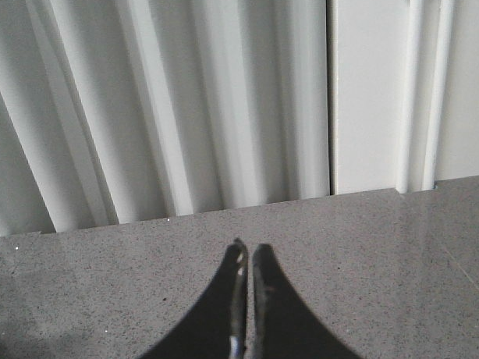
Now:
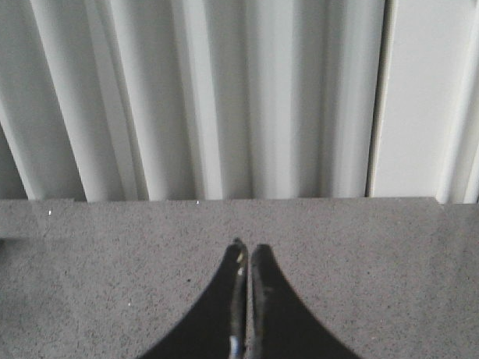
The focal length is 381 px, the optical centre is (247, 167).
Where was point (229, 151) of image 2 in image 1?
[194, 166]
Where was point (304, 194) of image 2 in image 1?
[273, 200]
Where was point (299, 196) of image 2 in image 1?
[268, 201]
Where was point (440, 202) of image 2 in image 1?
[400, 192]
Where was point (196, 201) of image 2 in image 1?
[167, 219]
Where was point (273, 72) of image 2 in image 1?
[227, 84]
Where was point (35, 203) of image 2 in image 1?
[1, 240]
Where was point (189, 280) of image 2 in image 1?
[165, 299]
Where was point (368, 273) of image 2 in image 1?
[338, 268]
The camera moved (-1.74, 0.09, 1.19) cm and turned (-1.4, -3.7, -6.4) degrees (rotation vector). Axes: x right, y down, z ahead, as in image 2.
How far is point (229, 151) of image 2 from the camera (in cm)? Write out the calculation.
Same point in image 1: (194, 166)
Lens distortion: small
Without the rotation = (194, 166) rotated by (1.4, 3.7, 6.4) degrees = (220, 152)
Disparity in x = 220 − 229 = -9 px, too small to triangulate
Depth by eye ≈ 70.0 cm
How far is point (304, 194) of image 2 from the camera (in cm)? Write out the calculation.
Same point in image 1: (273, 200)
Lens distortion: small
Without the rotation = (273, 200) rotated by (1.4, 3.7, 6.4) degrees = (294, 195)
Disparity in x = 294 − 304 = -10 px
Pixels from centre = 294 − 247 = 47 px
Depth = (focal length × move right − pixels from centre × move ahead) / disparity = (381 × (-1.74) − 47 × 1.19) / (-10) = (-662.94 − 55.93) / (-10) = -718.87 / (-10) = 71.9 cm
